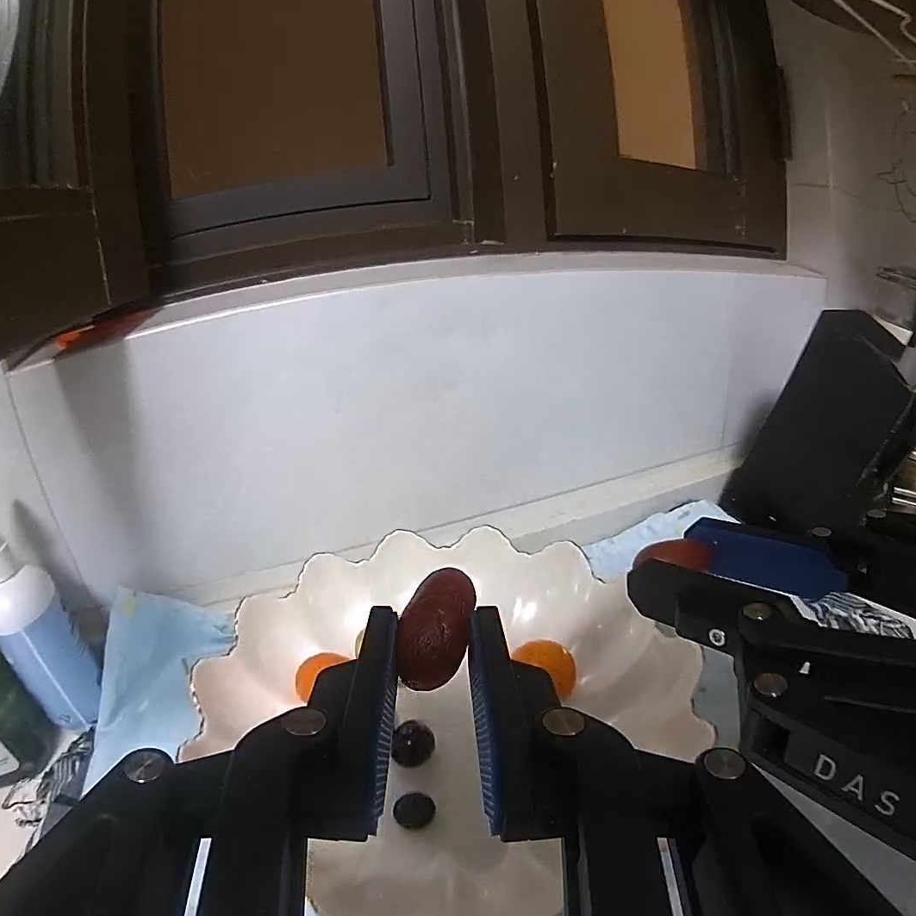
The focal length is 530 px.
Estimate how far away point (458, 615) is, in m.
0.119
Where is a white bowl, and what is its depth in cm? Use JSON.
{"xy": [645, 702], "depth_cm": 26.7}
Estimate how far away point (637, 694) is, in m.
0.276
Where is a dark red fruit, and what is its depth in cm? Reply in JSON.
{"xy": [436, 630], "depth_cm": 11.5}
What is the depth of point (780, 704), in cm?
7.6
